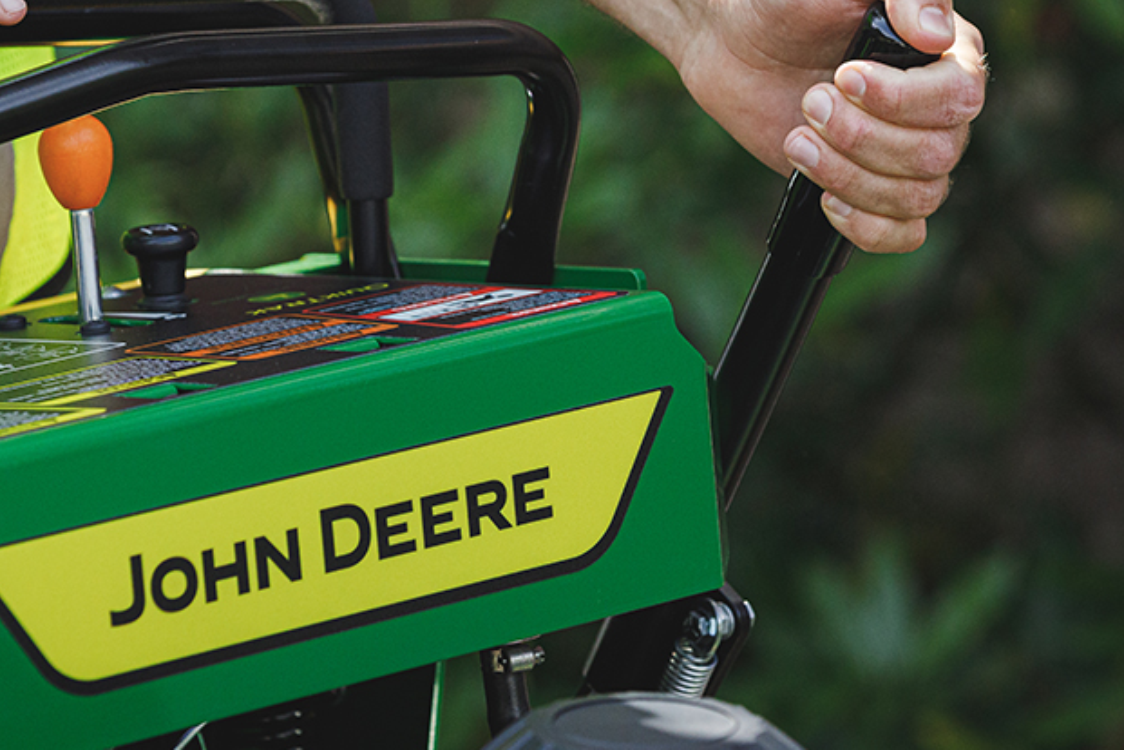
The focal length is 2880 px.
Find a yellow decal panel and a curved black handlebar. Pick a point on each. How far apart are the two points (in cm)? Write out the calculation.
Yellow decal panel: pixel (317, 549), depth ≈ 100.3 cm
Curved black handlebar: pixel (57, 105), depth ≈ 101.5 cm
Gap in the image plane ≈ 18.0 cm
Depth gap = 101.5 - 100.3 = 1.2 cm
Total distance = sqrt(gap in the image plane^2 + depth gap^2) = sqrt(18.0^2 + 1.2^2) = 18.0 cm
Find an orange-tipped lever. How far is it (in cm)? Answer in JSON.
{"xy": [80, 196], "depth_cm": 114.6}
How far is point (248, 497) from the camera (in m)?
0.99
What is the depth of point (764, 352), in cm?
124.5
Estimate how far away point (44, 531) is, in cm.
94.5
